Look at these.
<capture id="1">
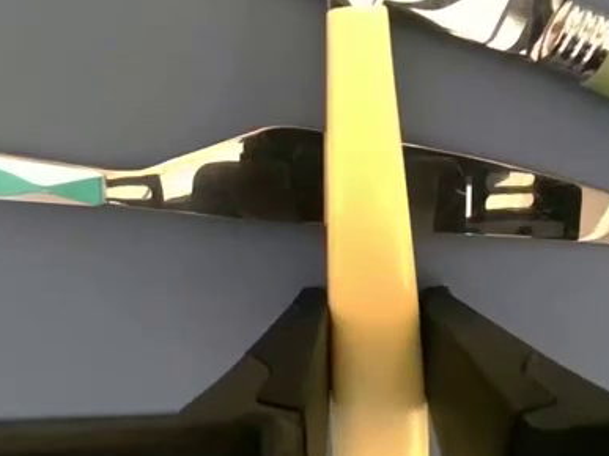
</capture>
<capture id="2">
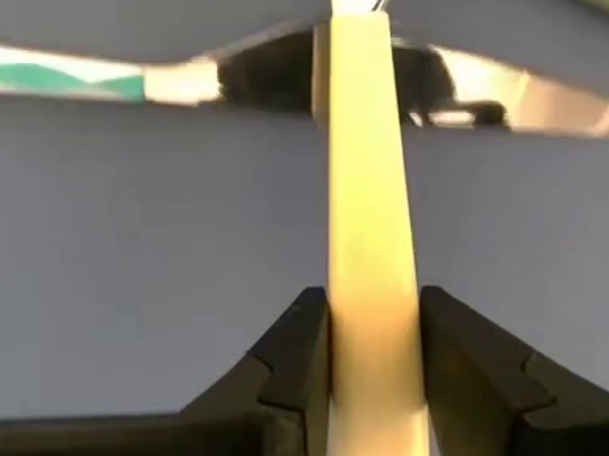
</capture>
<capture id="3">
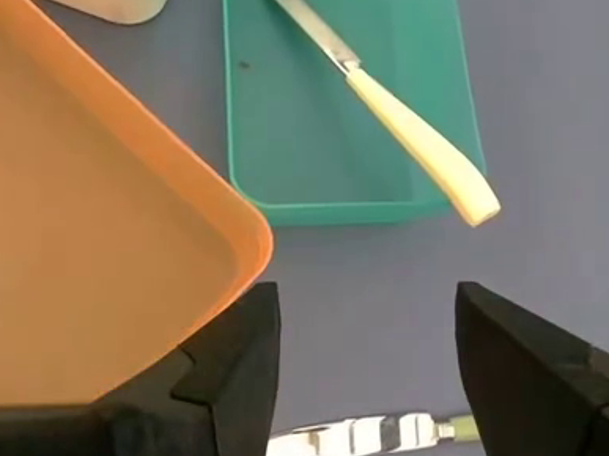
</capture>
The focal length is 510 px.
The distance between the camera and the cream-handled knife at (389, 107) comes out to 261 mm.
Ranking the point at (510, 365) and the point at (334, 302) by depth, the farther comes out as the point at (334, 302).
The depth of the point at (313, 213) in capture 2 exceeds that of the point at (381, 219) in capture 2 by 33 mm.
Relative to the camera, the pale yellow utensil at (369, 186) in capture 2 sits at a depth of 101 mm.
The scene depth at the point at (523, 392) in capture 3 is 75 mm.
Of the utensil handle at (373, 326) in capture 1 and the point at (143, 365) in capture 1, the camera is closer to the utensil handle at (373, 326) in capture 1.
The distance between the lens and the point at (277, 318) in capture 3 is 96 mm.
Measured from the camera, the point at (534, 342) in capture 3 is 75 mm away.
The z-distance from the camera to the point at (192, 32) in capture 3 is 322 mm.
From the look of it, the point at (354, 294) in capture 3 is 299 mm from the camera.
